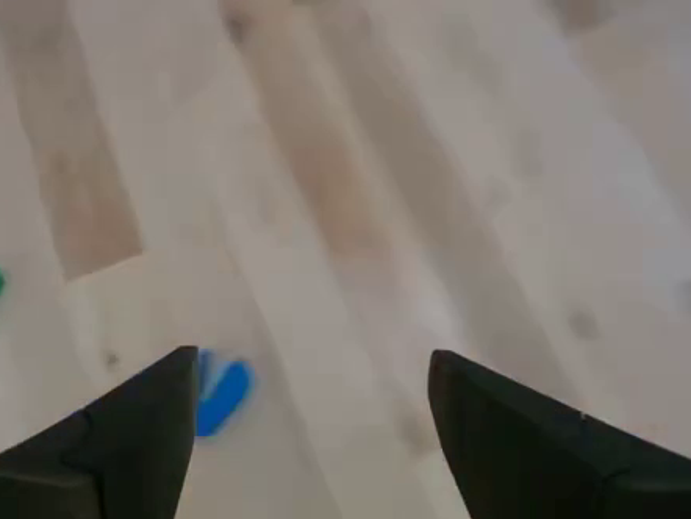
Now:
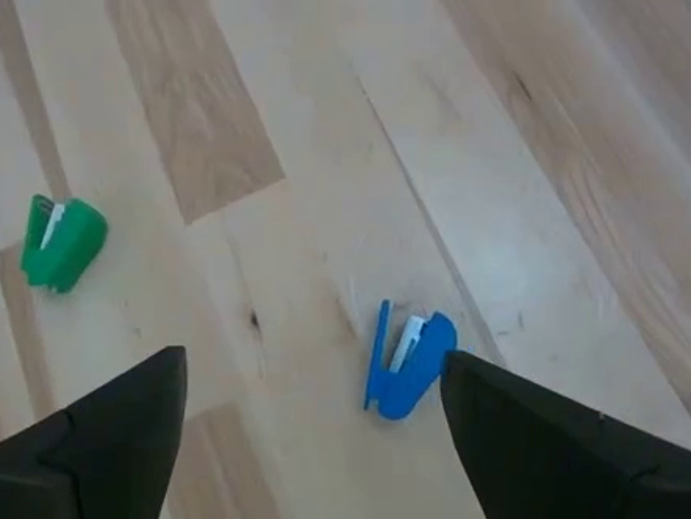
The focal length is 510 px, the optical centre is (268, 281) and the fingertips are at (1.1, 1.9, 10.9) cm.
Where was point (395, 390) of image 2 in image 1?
[204, 414]
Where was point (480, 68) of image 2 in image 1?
[294, 181]
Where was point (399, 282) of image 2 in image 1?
[221, 335]
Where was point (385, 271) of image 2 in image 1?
[213, 328]
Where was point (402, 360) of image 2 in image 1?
[210, 391]
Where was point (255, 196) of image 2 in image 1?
[122, 264]
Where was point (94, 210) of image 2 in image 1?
out of view
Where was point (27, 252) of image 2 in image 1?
out of view
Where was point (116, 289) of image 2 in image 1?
[7, 332]
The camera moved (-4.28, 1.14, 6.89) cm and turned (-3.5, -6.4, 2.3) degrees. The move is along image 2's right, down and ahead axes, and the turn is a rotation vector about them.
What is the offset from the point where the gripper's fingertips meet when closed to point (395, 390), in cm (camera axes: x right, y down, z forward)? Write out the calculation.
Same point in image 1: (204, 414)
Lens distortion: small
With the camera's turn undone = (204, 414) rotated by (3.5, 6.4, -2.3) degrees = (266, 382)
Disparity in x = 266 − 395 = -129 px
Pixels from centre = 266 − 268 = -2 px
Depth = (focal length × move right − pixels from centre × move ahead) / disparity = (510 × (-4.28) − (-2) × 6.89) / (-129) = (-2182.8 − (-13.78)) / (-129) = -2169.02 / (-129) = 16.8 cm
Right of the camera = (x − centre x) × depth / focal length = (395 − 268) × 16.8 / 510 = 4.2 cm
Down from the camera = (y − centre y) × depth / focal length = (390 − 281) × 16.8 / 510 = 3.6 cm
From the fingertips = (right, down, depth) − fingertips = (4.2, 3.6, 16.8) − (1.1, 1.9, 10.9) = (3.1, 1.7, 5.9) cm
Would the fingertips close on that exact spot? no
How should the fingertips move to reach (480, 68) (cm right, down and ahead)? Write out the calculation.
Same point in image 1: (294, 181)
Lens distortion: small
With the camera's turn undone = (294, 181) rotated by (3.5, 6.4, -2.3) degrees = (348, 145)
Disparity in x = 348 − 480 = -132 px
Pixels from centre = 348 − 268 = 80 px
Depth = (focal length × move right − pixels from centre × move ahead) / disparity = (510 × (-4.28) − 80 × 6.89) / (-132) = (-2182.8 − 551.2) / (-132) = -2734 / (-132) = 20.7 cm
Right of the camera ≈ 8.7 cm
Down from the camera ≈ -8.8 cm
From the fingertips = (right, down, depth) − fingertips = (8.7, -8.8, 20.7) − (1.1, 1.9, 10.9) = (7.6, -10.7, 9.8) cm
Would the fingertips close on that exact spot? no
